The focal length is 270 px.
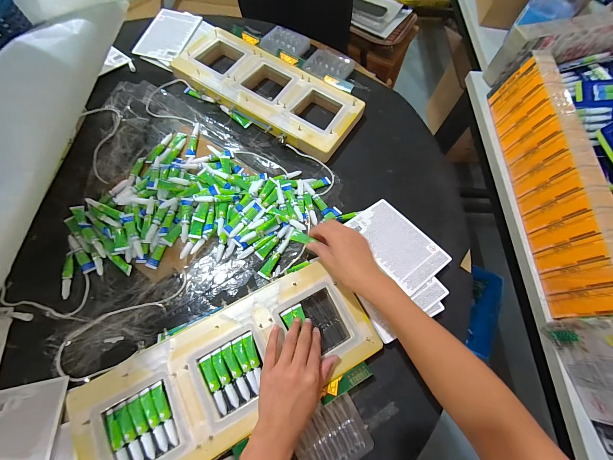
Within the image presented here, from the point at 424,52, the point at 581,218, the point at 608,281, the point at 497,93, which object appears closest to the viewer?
the point at 608,281

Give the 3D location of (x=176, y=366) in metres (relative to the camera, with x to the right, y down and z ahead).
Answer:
(-0.187, 0.196, 0.387)

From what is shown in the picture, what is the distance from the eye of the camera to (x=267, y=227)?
1.614ft

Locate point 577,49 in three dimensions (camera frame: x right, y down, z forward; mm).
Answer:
(640, -426, 637)

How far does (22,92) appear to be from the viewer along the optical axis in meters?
0.359

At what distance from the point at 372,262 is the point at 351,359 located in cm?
15.5

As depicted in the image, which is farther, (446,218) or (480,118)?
(480,118)

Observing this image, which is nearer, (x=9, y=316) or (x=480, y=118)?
(x=9, y=316)

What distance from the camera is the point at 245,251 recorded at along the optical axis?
19.33 inches

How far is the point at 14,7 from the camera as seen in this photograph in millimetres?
397

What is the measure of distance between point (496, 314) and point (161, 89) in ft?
4.862

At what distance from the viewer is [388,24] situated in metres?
0.949

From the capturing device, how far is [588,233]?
420 millimetres

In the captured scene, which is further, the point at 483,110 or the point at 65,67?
the point at 483,110

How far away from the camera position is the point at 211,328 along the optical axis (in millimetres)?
410

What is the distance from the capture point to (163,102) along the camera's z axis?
60.8 centimetres

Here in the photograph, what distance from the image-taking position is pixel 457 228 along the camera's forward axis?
538 millimetres

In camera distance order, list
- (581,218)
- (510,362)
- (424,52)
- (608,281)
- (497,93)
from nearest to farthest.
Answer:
(608,281)
(581,218)
(497,93)
(510,362)
(424,52)

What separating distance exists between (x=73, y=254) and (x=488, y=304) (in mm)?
1467

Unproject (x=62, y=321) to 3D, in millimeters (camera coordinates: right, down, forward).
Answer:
(-395, 148, 435)

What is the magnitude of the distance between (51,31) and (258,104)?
0.338 m

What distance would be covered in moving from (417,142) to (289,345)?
48.6 centimetres

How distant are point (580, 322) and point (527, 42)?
0.574 m
